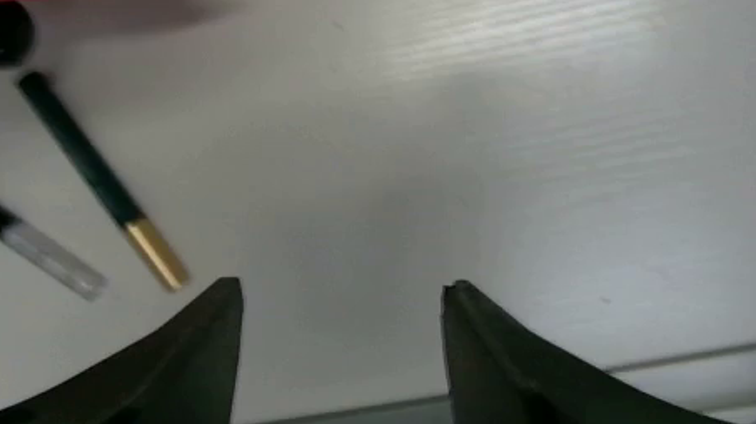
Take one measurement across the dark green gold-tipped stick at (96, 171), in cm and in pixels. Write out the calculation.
Real size ~ 13.1 cm
Endpoints: (26, 76), (181, 287)
Size in pixels = sqrt((181 - 26)**2 + (287 - 76)**2) = 262 px
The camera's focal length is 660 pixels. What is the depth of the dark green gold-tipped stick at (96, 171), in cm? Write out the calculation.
Distance from the camera = focal length * real size / size in pixels = 660 * 13.1 / 262 = 33.0 cm
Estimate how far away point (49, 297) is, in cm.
35.6
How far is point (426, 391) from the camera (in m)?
0.334
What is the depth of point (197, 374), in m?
0.100
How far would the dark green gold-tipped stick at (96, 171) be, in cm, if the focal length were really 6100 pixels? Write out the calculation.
Distance from the camera = focal length * real size / size in pixels = 6100 * 13.1 / 262 = 305.0 cm
